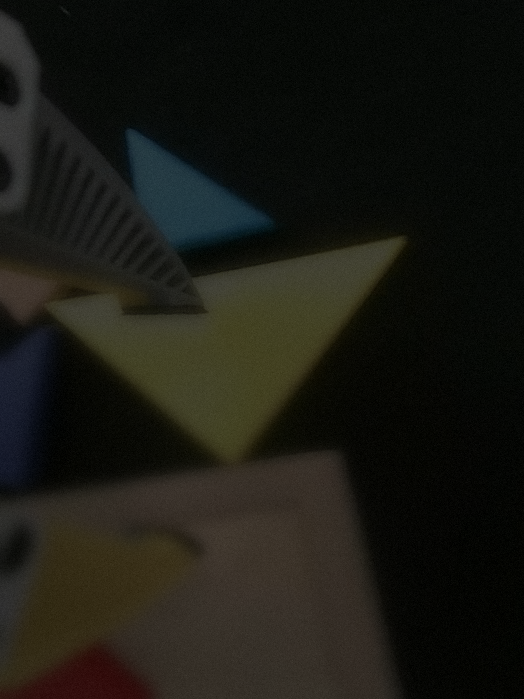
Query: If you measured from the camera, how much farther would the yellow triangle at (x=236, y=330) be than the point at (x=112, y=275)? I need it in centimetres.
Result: approximately 3.8 centimetres
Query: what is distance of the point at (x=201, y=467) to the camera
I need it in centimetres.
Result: approximately 14.1 centimetres
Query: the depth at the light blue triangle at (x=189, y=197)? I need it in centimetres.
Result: approximately 13.8 centimetres
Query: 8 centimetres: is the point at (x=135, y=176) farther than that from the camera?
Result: yes
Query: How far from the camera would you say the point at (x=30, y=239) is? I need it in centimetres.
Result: approximately 7.8 centimetres
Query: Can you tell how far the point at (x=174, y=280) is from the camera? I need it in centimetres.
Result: approximately 11.4 centimetres
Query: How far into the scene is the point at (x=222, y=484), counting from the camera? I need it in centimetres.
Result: approximately 13.7 centimetres
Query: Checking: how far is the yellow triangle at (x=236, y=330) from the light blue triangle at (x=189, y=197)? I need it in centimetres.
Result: approximately 3.8 centimetres
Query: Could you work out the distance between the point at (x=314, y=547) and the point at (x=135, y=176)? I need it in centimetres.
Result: approximately 10.8 centimetres
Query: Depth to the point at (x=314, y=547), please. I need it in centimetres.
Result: approximately 13.0 centimetres
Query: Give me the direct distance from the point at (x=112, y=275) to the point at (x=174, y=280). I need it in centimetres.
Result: approximately 1.7 centimetres
